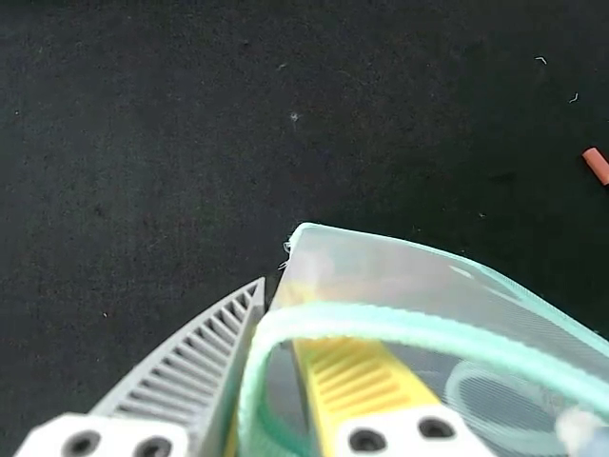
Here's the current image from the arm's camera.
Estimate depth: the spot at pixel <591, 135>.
25.1 centimetres
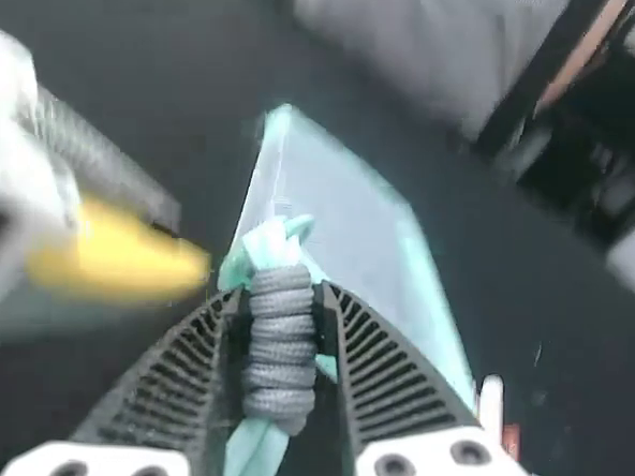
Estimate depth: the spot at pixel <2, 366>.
21.5 centimetres
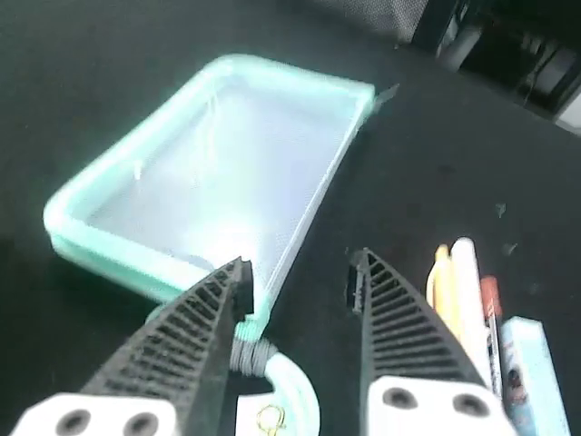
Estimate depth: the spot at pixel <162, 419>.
6.9 centimetres
